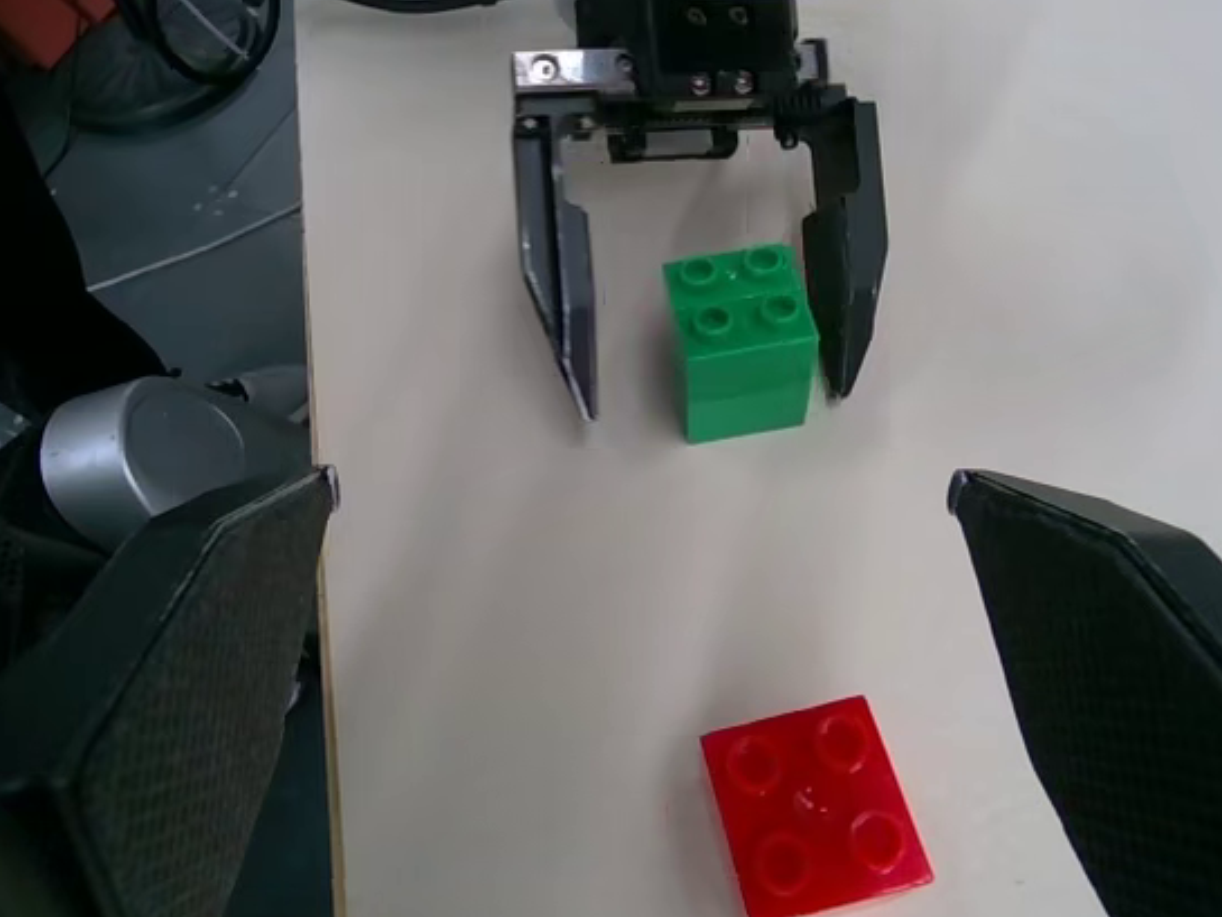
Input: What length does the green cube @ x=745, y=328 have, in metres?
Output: I'd say 0.045 m.
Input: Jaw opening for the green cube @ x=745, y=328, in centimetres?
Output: Probably around 3.1 cm.
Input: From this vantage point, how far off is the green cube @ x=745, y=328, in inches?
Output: Its depth is about 7.8 in.
